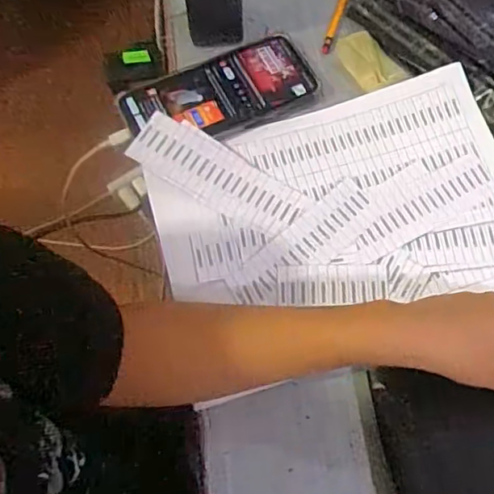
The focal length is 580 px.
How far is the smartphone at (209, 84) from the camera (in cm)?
52.6
